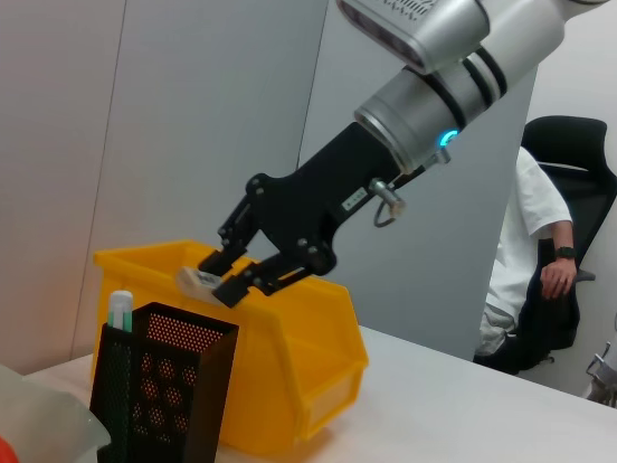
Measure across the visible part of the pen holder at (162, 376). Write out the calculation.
Real size ≈ 9.2 cm
Opposite edges: (95, 377), (224, 398)
Size in the image = sqrt((224 - 95)^2 + (398 - 377)^2) = 131 px
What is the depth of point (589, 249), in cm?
240.8
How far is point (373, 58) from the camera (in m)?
1.04
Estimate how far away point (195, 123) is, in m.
0.77
